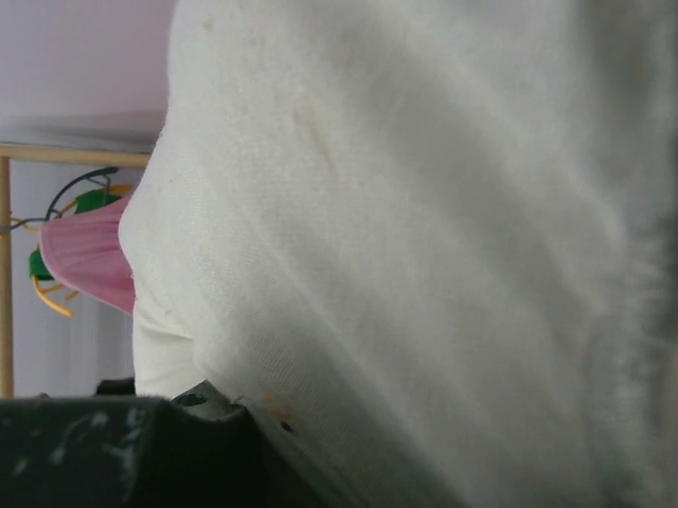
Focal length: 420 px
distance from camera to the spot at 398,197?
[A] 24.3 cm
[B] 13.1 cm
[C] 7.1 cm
C
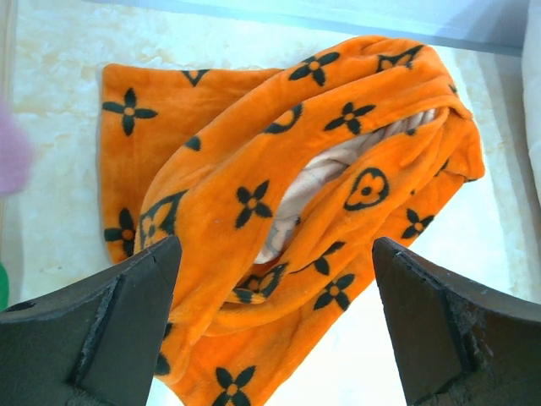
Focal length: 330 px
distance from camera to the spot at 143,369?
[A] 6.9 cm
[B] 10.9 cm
B
